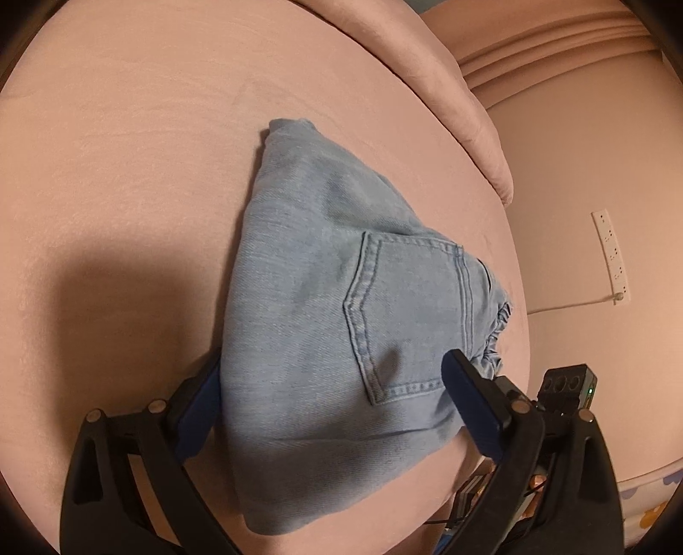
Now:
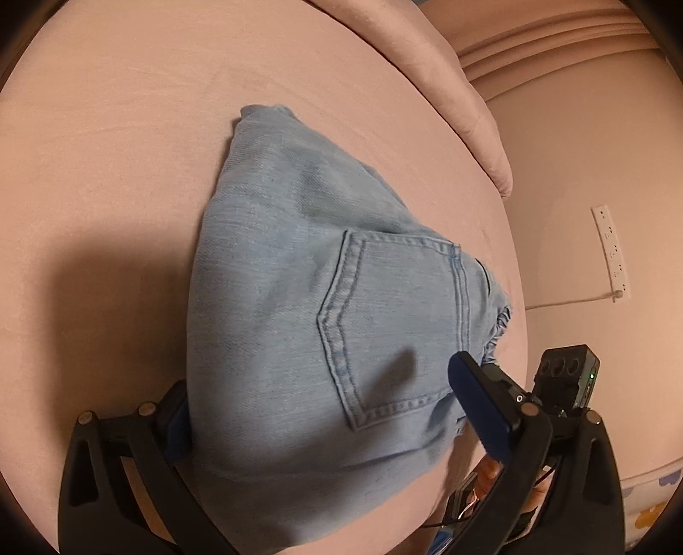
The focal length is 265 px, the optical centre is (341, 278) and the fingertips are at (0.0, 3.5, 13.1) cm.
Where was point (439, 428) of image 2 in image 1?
[447, 411]
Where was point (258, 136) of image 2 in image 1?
[290, 147]
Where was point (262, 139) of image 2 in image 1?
[295, 151]
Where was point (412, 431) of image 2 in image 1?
[423, 412]
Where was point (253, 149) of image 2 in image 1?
[288, 159]
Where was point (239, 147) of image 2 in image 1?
[274, 156]
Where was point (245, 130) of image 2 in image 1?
[278, 142]
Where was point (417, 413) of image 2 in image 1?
[428, 396]
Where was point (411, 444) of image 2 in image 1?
[423, 423]
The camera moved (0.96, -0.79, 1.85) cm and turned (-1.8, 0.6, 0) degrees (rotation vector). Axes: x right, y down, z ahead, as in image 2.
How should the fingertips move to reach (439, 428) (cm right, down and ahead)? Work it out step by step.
Match in image 1: (447, 411)
Lens distortion: too large to triangulate
Depth: about 14.0 cm
Right of the camera: about 6.2 cm
Down from the camera: about 9.6 cm
From the fingertips = (right, down, depth) - fingertips = (6.2, 9.6, 14.0) - (0.0, 3.5, 13.1) = (6.2, 6.1, 0.9) cm
Would the fingertips close on that exact spot? no
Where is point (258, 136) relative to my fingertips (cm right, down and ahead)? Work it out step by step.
Match in image 1: (290, 147)
Lens distortion: too large to triangulate
Depth: about 11.6 cm
Right of the camera: about -4.2 cm
Down from the camera: about -7.2 cm
From the fingertips = (right, down, depth) - fingertips = (-4.2, -7.2, 11.6) - (0.0, 3.5, 13.1) = (-4.2, -10.7, -1.5) cm
Would the fingertips close on that exact spot? no
